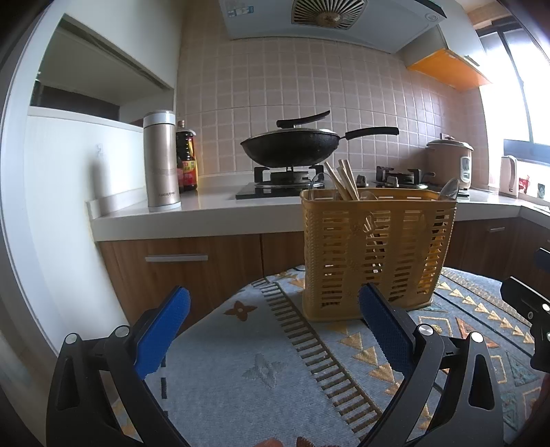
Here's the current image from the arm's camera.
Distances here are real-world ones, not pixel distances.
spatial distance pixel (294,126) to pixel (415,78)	95.1 cm.
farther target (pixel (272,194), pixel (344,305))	Pixel (272,194).
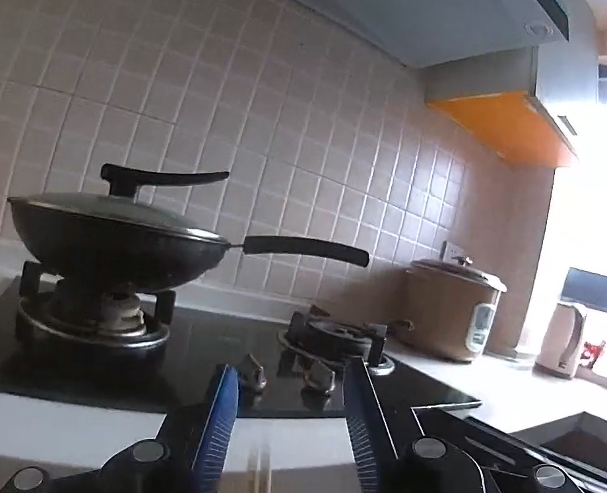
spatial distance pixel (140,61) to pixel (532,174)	135.1 cm.
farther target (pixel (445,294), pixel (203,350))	Pixel (445,294).
